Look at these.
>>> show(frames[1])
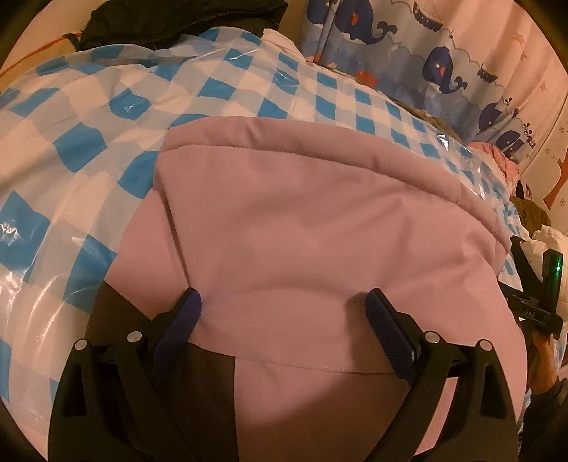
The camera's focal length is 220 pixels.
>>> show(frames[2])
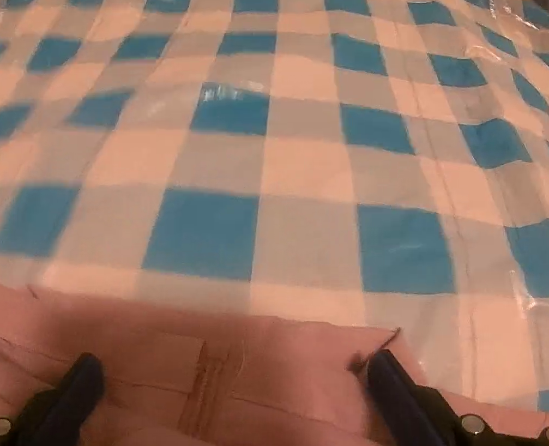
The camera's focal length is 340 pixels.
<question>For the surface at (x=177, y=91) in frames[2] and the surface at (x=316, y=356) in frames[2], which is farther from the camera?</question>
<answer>the surface at (x=177, y=91) in frames[2]</answer>
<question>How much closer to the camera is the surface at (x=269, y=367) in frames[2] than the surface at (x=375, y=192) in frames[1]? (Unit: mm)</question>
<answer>26 mm</answer>
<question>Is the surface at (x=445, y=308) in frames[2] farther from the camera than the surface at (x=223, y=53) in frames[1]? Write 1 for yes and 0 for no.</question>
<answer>0</answer>
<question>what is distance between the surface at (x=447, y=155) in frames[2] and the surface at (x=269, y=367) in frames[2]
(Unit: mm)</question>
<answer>190 mm</answer>
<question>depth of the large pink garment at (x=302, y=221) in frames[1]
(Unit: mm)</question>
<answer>134 mm</answer>
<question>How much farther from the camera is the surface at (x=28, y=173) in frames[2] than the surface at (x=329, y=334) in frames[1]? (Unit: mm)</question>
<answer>71 mm</answer>
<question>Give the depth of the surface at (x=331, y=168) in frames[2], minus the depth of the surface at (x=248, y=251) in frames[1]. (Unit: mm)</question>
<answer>77 mm</answer>
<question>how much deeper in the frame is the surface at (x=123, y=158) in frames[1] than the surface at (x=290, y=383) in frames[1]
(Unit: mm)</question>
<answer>68 mm</answer>
